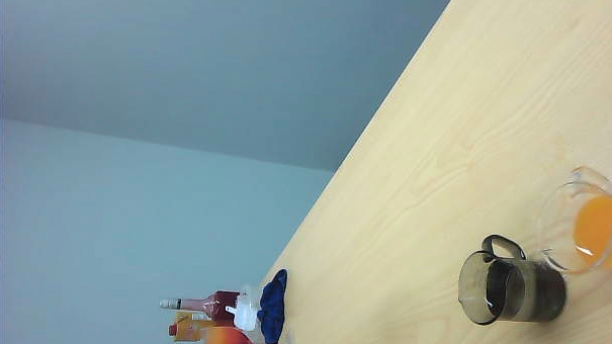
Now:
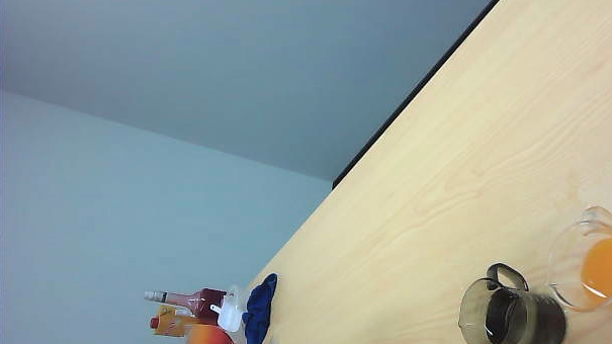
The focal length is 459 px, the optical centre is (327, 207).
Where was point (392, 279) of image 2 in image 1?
[396, 262]
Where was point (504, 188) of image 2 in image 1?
[493, 159]
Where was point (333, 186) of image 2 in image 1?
[331, 176]
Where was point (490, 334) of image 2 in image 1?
[490, 306]
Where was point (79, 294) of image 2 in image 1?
[98, 310]
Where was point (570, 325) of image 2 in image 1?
[569, 288]
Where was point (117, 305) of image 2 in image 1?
[137, 316]
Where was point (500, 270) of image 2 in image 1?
[494, 241]
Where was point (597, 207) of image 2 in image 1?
[581, 168]
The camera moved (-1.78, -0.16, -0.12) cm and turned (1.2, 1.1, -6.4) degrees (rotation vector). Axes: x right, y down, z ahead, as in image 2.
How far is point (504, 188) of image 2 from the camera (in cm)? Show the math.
In image 1: (493, 159)
Lens distortion: small
Without the rotation = (493, 159) rotated by (-1.2, -1.1, 6.4) degrees = (487, 187)
Parallax in x = 487 - 504 = -17 px
Pixels from centre = 487 - 327 = 160 px
Depth = (focal length * move right - pixels from centre * move ahead) / parallax = (459 * (-1.78) - 160 * (-0.12)) / (-17) = (-817.02 - (-19.2)) / (-17) = -797.82 / (-17) = 46.9 cm
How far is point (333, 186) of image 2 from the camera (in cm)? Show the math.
In image 1: (331, 176)
Lens distortion: small
Without the rotation = (331, 176) rotated by (-1.2, -1.1, 6.4) degrees = (325, 186)
Parallax in x = 325 - 333 = -8 px, too small to triangulate
Depth by eye ≈ 303.1 cm
